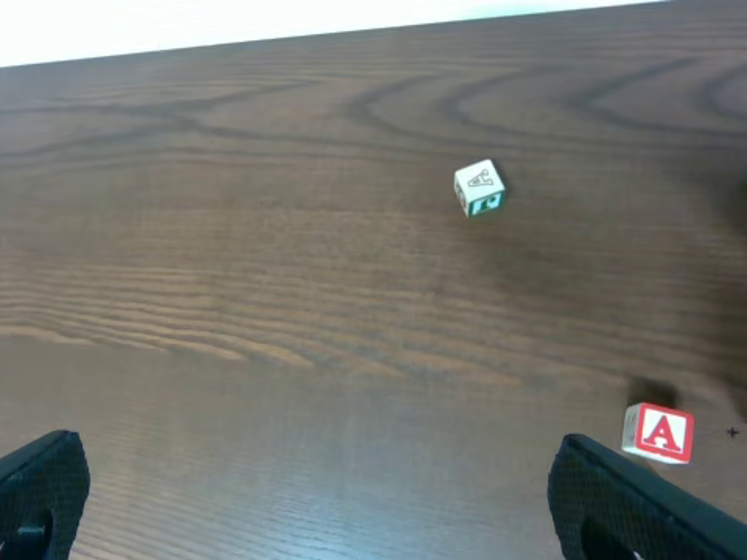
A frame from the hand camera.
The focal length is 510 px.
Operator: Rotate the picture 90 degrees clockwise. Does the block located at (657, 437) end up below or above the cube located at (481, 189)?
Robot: below
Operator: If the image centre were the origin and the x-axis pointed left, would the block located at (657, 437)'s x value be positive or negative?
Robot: negative
